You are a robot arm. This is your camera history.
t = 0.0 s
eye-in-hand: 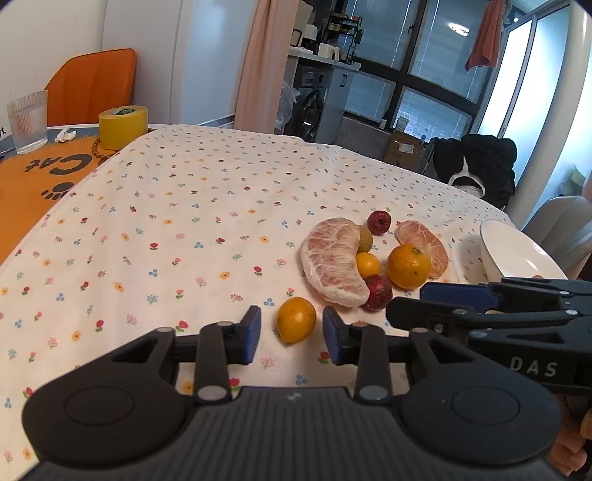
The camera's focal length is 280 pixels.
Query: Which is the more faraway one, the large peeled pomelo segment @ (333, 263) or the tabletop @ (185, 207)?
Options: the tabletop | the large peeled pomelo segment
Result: the tabletop
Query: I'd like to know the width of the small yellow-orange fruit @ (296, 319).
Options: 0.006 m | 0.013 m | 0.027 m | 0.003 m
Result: 0.027 m
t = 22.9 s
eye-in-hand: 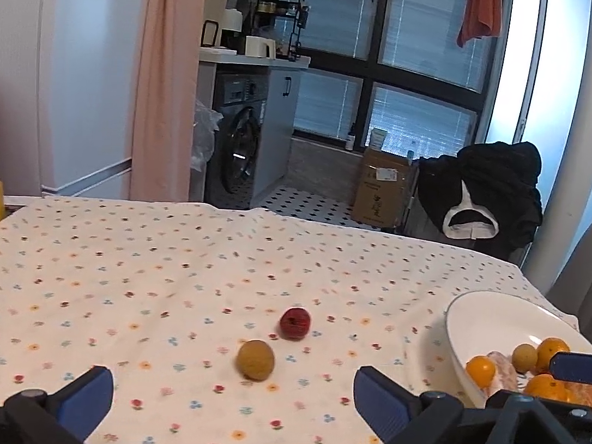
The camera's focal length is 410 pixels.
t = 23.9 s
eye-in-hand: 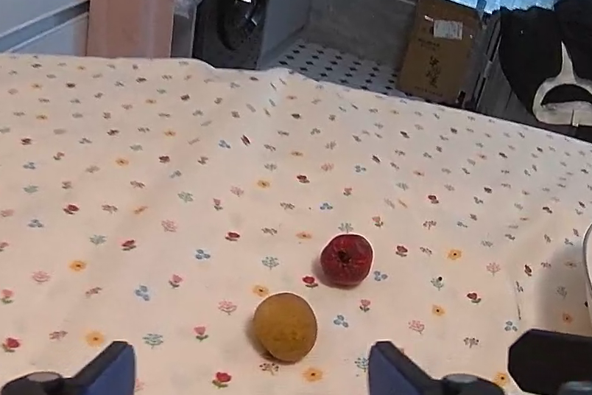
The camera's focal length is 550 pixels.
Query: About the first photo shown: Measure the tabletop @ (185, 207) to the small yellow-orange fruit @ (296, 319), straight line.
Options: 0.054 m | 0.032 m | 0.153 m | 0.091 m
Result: 0.153 m
